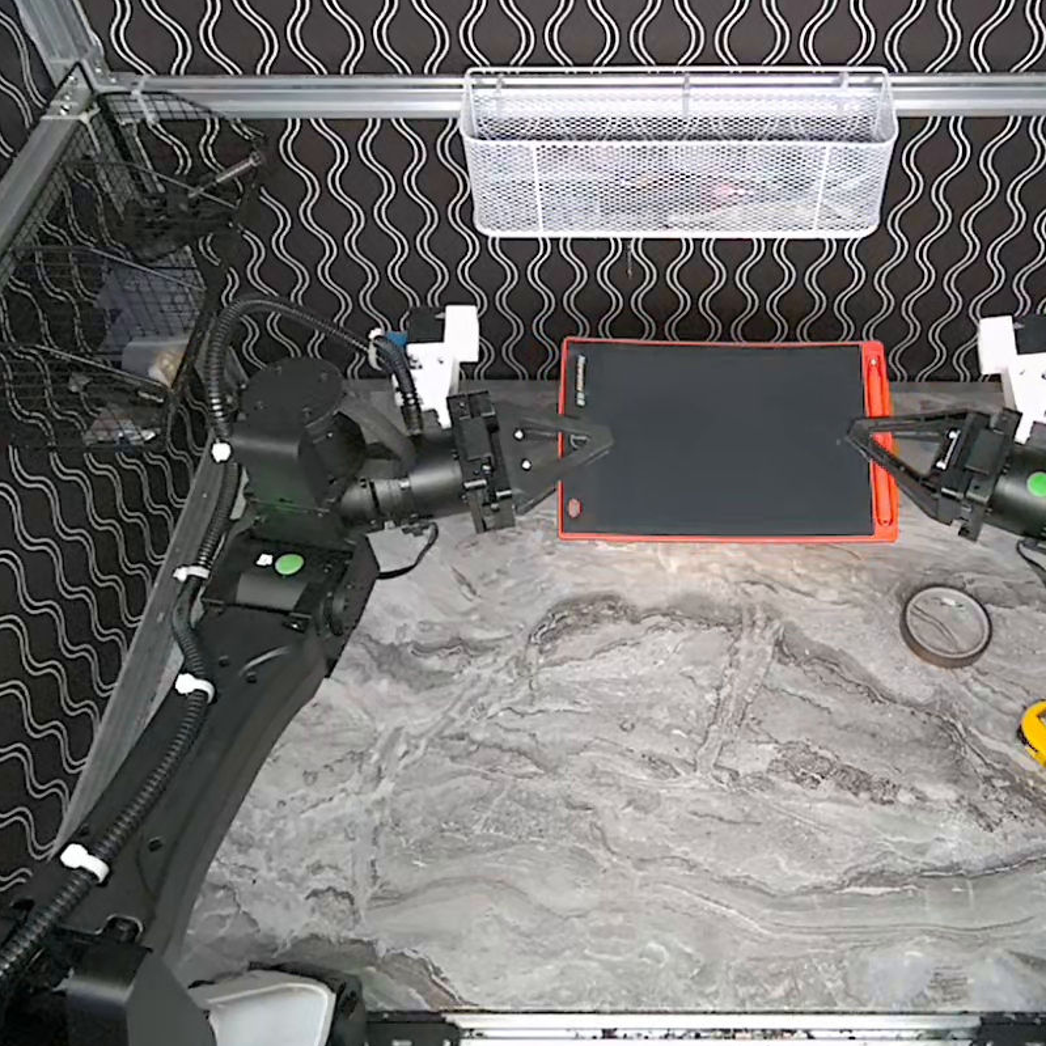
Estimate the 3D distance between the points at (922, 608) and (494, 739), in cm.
46.2
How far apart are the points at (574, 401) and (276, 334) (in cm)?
70.6
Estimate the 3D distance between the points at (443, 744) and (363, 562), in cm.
40.7
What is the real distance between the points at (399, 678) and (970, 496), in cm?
61.8
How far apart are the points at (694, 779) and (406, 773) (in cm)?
27.0
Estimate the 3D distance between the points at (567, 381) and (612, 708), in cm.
41.2
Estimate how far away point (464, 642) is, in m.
1.001
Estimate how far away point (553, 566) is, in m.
1.060
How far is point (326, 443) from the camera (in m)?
0.547
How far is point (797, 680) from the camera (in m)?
0.976
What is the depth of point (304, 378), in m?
0.551
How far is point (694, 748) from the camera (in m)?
0.927
